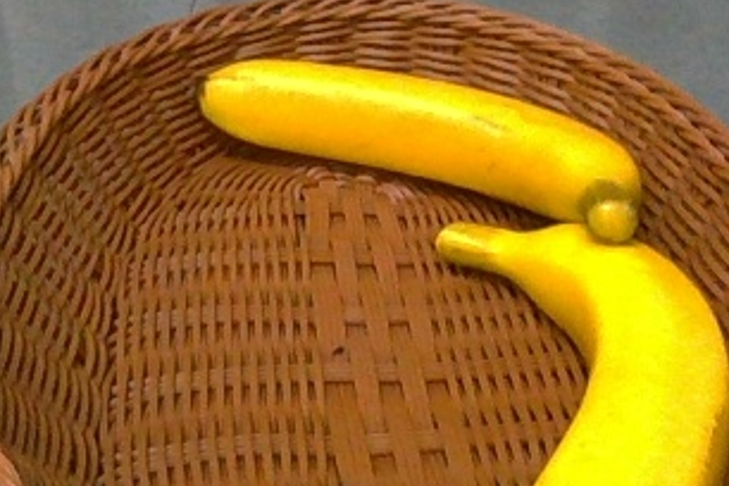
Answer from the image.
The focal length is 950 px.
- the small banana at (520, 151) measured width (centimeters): 3.7
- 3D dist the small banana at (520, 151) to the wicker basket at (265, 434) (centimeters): 14.3
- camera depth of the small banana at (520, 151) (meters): 0.349
